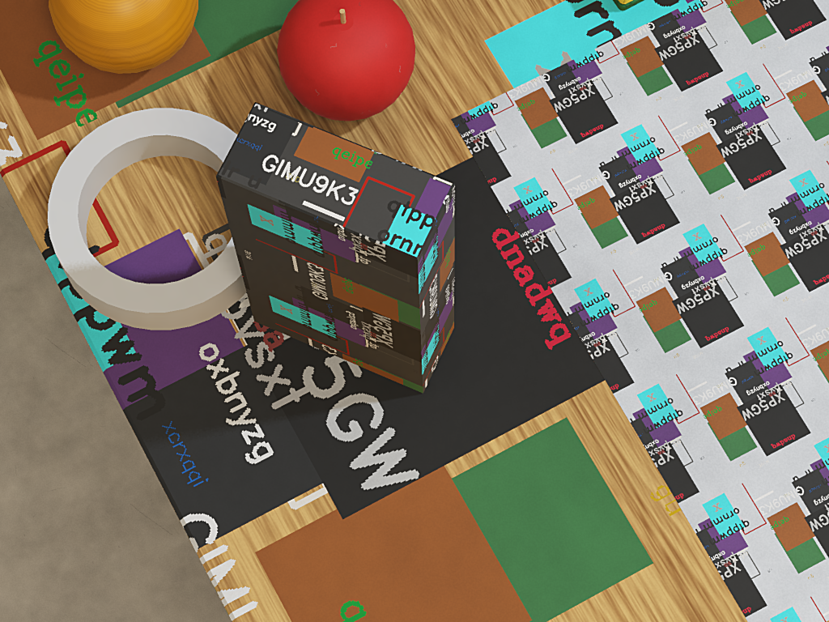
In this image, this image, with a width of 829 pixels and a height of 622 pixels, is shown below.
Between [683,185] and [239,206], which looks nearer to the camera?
[239,206]

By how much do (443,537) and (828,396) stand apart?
191 millimetres

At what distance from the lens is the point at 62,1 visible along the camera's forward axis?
0.968 metres

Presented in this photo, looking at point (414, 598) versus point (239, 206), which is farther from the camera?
point (414, 598)

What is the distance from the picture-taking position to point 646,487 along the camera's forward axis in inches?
36.99

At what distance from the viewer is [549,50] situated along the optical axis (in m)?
1.016

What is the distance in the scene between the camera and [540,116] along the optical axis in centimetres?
100.4

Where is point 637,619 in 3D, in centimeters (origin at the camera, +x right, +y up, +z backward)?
(10.0, -13.8, -91.9)

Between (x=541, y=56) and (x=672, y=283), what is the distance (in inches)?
5.29

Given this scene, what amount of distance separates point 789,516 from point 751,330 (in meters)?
0.091

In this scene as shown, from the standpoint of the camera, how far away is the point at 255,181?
0.808 m

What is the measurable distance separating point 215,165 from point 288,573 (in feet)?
0.662

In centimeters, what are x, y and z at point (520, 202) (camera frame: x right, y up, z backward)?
(5.1, 5.2, -98.8)

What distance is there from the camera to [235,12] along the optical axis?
1.026 m

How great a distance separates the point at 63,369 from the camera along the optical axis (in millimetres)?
1963

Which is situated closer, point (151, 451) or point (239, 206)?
point (239, 206)

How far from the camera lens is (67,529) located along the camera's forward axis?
6.266 feet

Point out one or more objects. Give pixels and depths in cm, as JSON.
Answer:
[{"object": "box", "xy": [342, 244], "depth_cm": 81.8}]
